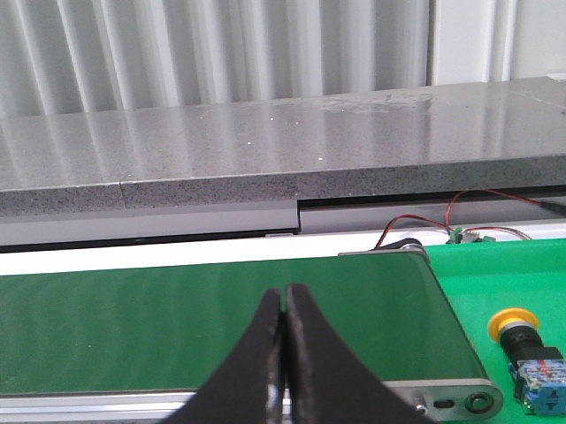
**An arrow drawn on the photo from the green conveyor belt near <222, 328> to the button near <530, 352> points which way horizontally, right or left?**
right

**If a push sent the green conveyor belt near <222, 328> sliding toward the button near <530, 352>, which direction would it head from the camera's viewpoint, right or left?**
right

